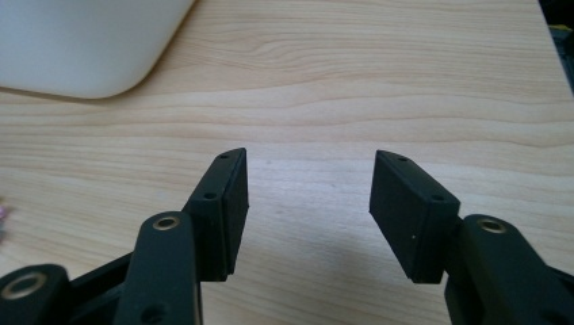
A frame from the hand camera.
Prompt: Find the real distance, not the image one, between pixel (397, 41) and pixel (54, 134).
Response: 0.208 m

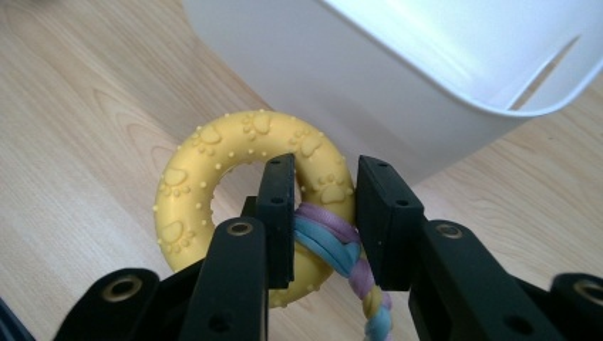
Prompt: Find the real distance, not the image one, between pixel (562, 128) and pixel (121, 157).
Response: 0.387 m

